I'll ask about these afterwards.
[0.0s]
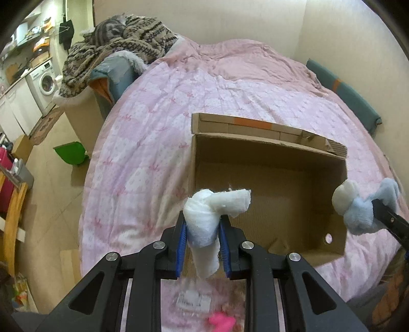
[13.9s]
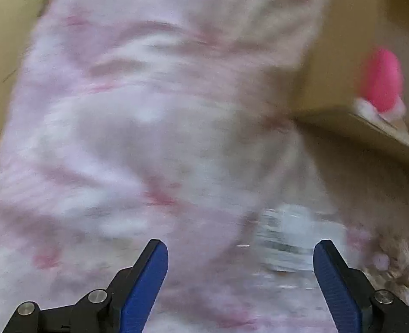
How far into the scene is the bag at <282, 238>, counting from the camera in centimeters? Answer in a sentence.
Its depth is about 13.7 cm.

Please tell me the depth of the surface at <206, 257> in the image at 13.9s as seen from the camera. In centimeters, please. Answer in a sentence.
It's roughly 14.3 cm from the lens.

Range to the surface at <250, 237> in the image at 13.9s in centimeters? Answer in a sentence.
The surface at <250, 237> in the image at 13.9s sits about 14.2 cm away.

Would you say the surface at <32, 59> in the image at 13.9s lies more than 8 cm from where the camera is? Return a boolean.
true

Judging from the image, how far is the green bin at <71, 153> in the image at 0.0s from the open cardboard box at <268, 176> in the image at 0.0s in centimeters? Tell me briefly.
111.7 cm or so.

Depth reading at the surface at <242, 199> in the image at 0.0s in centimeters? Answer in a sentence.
It's about 10.1 cm away.

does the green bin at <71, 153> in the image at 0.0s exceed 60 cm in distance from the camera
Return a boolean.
true

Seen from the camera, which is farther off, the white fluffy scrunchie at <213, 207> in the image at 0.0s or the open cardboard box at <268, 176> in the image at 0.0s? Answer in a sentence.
It would be the open cardboard box.

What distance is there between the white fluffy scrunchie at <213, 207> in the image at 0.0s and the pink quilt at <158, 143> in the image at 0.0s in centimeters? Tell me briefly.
Approximately 31.0 cm.

